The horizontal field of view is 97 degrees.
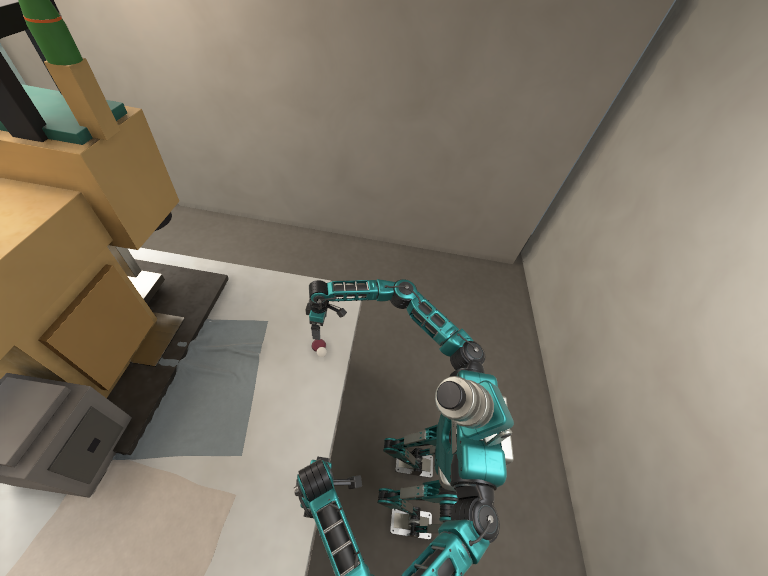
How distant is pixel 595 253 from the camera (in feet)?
6.81

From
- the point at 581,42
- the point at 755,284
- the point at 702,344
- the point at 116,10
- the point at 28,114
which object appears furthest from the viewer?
the point at 116,10

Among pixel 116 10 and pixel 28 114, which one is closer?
pixel 28 114

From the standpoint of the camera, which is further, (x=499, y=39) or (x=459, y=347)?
(x=499, y=39)

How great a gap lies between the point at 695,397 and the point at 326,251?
2429mm

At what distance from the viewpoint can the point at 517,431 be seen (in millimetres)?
2119

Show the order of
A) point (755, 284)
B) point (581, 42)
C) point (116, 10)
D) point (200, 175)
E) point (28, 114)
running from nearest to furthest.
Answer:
point (28, 114) < point (755, 284) < point (581, 42) < point (116, 10) < point (200, 175)

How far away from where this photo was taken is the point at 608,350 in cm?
182.1

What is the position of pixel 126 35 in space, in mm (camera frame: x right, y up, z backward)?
(-1545, 1515, -2034)

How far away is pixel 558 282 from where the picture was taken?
244.1 cm

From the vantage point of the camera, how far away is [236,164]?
2624 mm

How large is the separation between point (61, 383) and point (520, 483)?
2.13m

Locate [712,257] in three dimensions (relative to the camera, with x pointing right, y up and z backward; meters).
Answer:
(1.296, 0.120, -1.337)

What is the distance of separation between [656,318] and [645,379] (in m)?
0.28

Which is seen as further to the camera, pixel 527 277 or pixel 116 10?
pixel 527 277

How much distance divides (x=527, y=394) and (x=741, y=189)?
5.033ft

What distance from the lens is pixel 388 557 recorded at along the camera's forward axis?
1.65 metres

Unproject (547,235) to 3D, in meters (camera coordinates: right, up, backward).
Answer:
(1.316, 0.423, -2.729)

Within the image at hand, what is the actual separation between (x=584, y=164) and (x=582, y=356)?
52.52 inches

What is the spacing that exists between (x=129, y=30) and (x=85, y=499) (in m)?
2.46

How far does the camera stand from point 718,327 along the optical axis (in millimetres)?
1268

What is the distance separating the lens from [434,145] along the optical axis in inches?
91.59

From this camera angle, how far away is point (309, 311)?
120.6cm
